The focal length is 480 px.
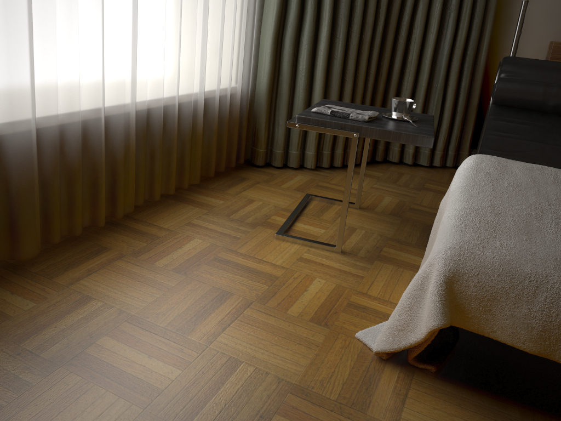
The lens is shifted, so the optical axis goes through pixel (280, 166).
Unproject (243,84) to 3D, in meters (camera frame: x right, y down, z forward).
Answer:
(-0.21, -0.46, 2.68)

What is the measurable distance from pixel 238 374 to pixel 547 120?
6.05 feet

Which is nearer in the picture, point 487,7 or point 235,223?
point 235,223

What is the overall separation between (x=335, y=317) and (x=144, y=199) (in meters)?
1.05

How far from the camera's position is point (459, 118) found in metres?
3.20

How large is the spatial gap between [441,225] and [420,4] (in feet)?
6.66

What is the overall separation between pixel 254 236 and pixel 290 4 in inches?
52.9

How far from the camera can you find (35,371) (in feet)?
3.83

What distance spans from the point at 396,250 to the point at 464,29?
5.64 ft

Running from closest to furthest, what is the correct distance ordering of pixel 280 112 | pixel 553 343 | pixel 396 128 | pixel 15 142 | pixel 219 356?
pixel 553 343 < pixel 219 356 < pixel 15 142 < pixel 396 128 < pixel 280 112

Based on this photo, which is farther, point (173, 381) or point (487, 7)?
point (487, 7)

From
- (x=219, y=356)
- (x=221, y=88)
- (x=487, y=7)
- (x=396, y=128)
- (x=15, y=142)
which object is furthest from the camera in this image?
(x=487, y=7)

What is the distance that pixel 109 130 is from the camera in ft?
6.04

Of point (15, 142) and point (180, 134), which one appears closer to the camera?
point (15, 142)

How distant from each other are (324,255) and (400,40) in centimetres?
167

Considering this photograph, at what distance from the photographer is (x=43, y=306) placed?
4.63 ft

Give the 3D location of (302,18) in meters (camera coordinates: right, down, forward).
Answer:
(0.12, -0.82, 2.70)

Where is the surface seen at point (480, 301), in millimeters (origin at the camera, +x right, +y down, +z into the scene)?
(483, 325, 1167)

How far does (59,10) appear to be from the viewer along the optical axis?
1.53 metres

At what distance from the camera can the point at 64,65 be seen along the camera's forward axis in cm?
159

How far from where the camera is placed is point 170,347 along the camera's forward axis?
1298 millimetres

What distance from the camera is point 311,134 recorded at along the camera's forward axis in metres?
2.87

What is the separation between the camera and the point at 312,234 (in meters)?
2.07
